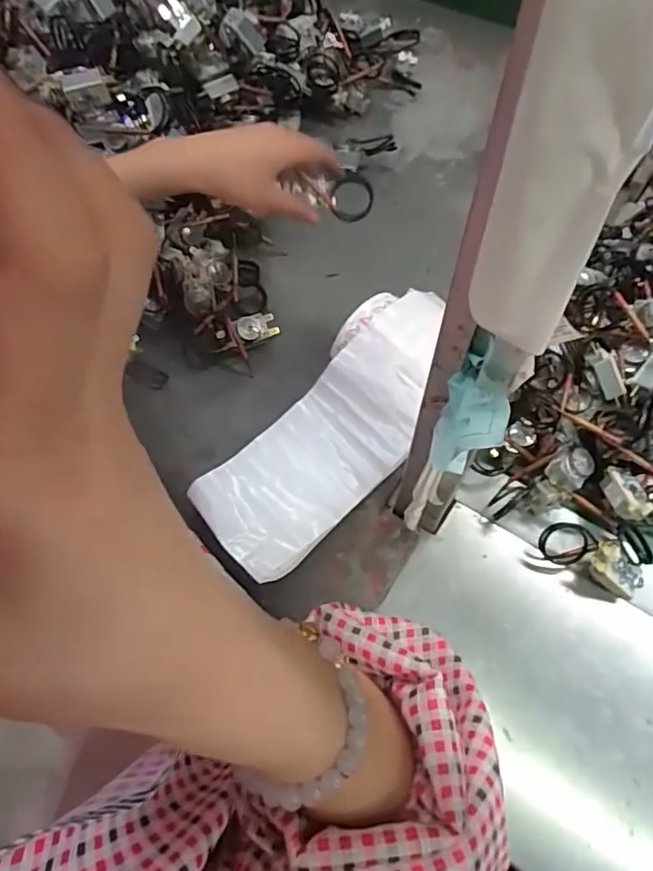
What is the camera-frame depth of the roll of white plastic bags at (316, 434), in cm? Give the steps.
Edges: (444, 306), (220, 545)
Actual size across the line of sight ≈ 29.0 cm
Size in the image = sqrt((444 - 220)^2 + (545 - 306)^2) = 328 px
Focal length ≈ 570 px
Distance from the camera = focal length * actual size / size in the image = 570 * 29.0 / 328 = 50.4 cm
